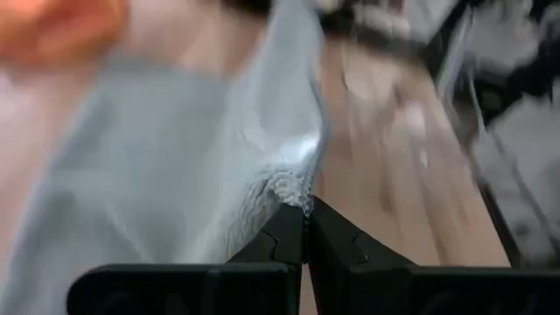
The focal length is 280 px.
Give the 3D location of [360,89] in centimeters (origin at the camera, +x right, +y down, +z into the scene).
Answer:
(12.4, -11.1, 44.5)

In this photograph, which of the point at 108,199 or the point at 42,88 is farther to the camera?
the point at 42,88

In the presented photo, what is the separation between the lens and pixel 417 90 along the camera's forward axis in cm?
49.2

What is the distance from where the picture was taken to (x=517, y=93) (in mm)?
576

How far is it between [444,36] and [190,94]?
455 millimetres

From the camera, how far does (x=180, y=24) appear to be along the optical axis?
1.394ft

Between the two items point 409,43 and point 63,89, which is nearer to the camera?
point 63,89

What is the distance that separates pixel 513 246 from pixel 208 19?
0.52 metres

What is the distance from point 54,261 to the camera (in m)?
0.20

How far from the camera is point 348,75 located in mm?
462

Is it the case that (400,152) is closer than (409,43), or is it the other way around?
(400,152)

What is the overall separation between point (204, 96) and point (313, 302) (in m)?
0.25

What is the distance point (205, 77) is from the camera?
14.34 inches

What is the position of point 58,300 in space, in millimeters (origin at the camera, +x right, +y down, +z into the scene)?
(-147, 93, 185)

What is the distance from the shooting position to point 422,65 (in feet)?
1.79

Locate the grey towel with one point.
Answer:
[293,185]

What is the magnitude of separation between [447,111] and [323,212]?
1.582 ft

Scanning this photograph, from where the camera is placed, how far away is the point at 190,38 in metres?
0.41
